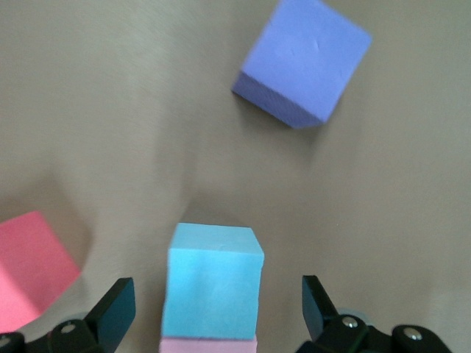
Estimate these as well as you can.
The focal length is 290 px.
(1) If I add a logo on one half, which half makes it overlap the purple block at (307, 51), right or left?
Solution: Right.
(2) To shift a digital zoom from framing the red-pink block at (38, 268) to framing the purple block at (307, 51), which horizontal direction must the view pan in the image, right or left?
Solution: Right.
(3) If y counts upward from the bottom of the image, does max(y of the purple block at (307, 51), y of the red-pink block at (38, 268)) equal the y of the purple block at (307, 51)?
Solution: Yes.
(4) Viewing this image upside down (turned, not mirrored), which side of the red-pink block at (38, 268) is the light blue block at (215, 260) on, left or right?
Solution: Left.
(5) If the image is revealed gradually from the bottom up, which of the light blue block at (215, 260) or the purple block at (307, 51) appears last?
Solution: The purple block.
